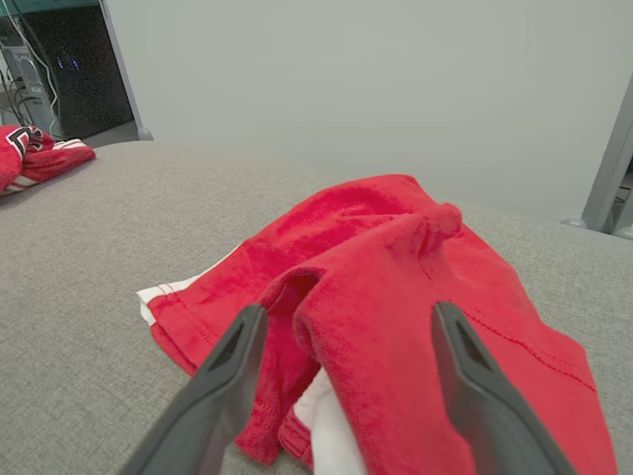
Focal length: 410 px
Give the depth of the spot at (72, 367) relative to the camera. A rough figure will do.
around 0.21 meters
Which one is more in the foreground, the spot at (317, 103) or the spot at (39, 78)?
the spot at (317, 103)
Need depth of the spot at (629, 302) from the camera. A rough figure will do.
around 0.23 meters
whether the spot at (484, 173) is farther from the viewer than the spot at (88, 36)
no
